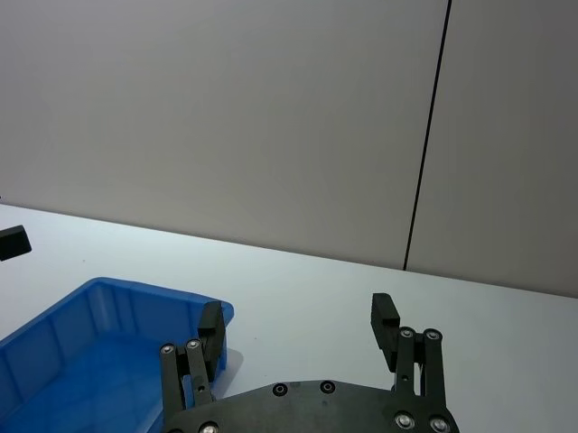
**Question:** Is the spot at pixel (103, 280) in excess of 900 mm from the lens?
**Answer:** no

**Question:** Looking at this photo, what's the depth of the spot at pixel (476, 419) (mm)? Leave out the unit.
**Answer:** 333

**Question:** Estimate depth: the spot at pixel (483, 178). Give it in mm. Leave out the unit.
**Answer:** 497

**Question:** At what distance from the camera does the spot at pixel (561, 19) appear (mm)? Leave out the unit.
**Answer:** 410

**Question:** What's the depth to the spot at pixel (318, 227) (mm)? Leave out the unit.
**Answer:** 603

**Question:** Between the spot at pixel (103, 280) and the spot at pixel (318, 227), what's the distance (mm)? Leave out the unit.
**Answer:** 334

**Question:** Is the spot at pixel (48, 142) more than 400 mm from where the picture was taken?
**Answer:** yes

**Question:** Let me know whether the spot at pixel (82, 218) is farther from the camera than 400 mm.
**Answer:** yes

